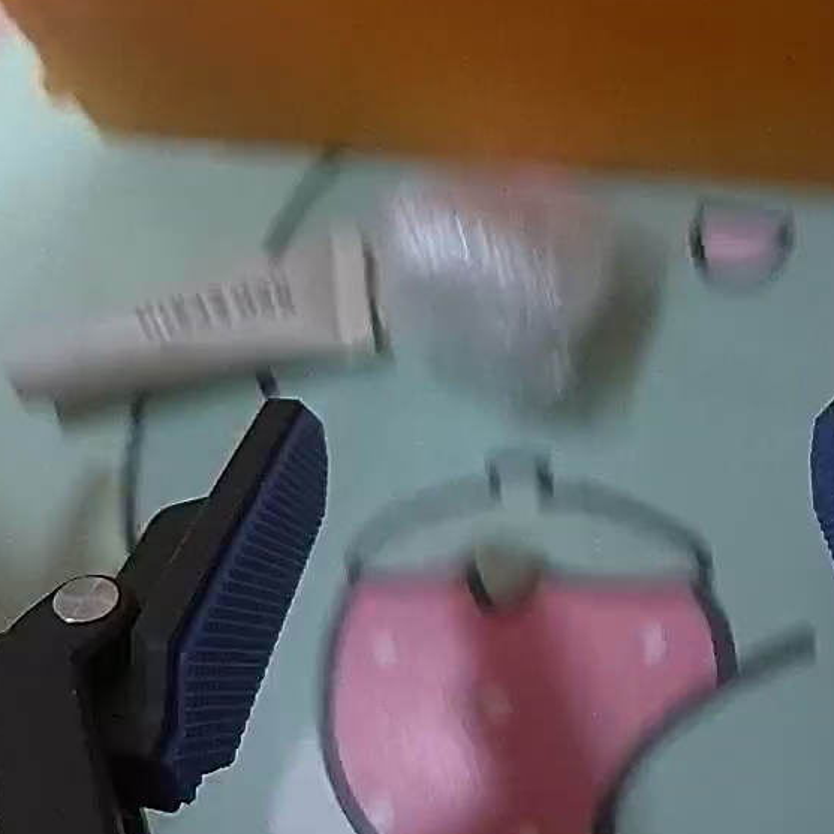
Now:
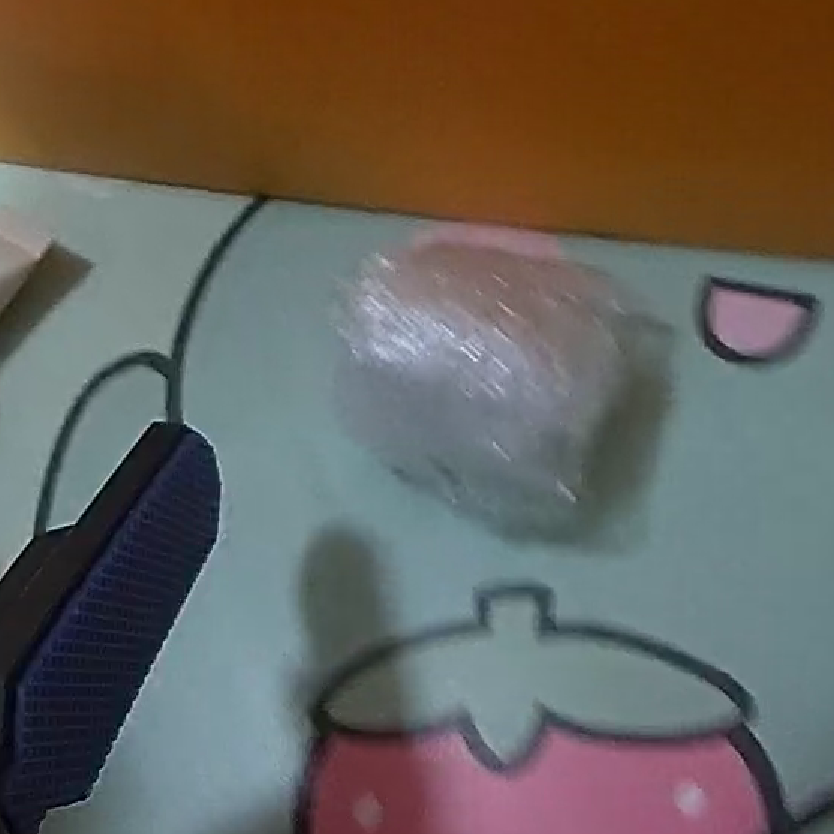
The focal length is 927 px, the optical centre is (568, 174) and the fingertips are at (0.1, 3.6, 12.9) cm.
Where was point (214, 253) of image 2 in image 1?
[291, 204]
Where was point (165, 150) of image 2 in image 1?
[253, 122]
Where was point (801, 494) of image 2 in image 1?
[767, 385]
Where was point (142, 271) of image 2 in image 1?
[232, 223]
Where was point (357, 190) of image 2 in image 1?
[413, 144]
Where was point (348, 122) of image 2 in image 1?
[395, 83]
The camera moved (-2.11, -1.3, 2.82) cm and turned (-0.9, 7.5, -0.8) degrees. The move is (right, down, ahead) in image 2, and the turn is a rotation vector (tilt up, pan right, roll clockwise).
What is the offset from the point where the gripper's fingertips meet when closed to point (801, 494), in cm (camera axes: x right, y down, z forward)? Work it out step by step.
Match in image 1: (767, 385)
Lens distortion: noticeable, but triangulation still works here
Without the rotation = (767, 385) rotated by (0.9, -7.5, 0.8) degrees = (640, 368)
Disparity in x = 640 - 801 = -161 px
Pixels from centre = 640 - 568 = 72 px
Depth = (focal length * move right - pixels from centre * move ahead) / disparity = (927 * (-2.11) - 72 * 2.82) / (-161) = (-1955.97 - 203.04) / (-161) = -2159.01 / (-161) = 13.4 cm
Right of the camera ~ 3.6 cm
Down from the camera ~ 4.9 cm
From the fingertips = (right, down, depth) - fingertips = (3.6, 4.9, 13.4) - (0.1, 3.6, 12.9) = (3.5, 1.3, 0.5) cm
Between the fingers? maybe
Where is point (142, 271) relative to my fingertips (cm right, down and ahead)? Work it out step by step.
Match in image 1: (232, 223)
Lens distortion: too large to triangulate
Depth ~ 17.1 cm
Right of the camera ~ -8.5 cm
Down from the camera ~ 1.9 cm
From the fingertips = (right, down, depth) - fingertips = (-8.5, 1.9, 17.1) - (0.1, 3.6, 12.9) = (-8.6, -1.7, 4.2) cm
Between the fingers? no
